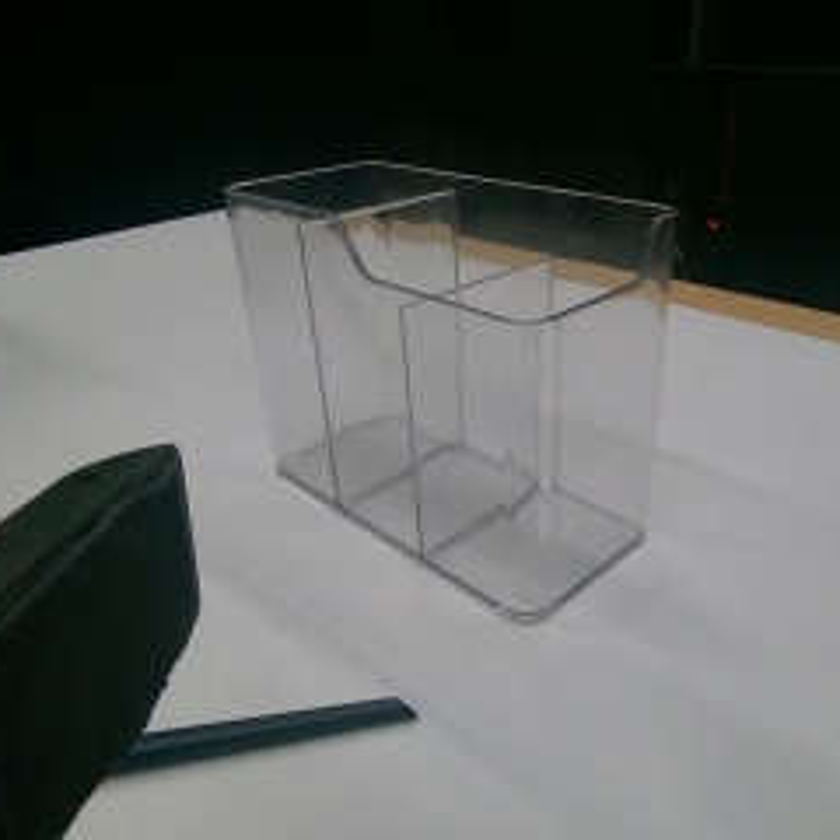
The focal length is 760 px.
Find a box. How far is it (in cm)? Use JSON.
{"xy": [516, 439], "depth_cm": 18.0}
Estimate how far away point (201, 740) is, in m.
0.170
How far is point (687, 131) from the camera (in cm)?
200.7
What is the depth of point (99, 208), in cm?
81.8
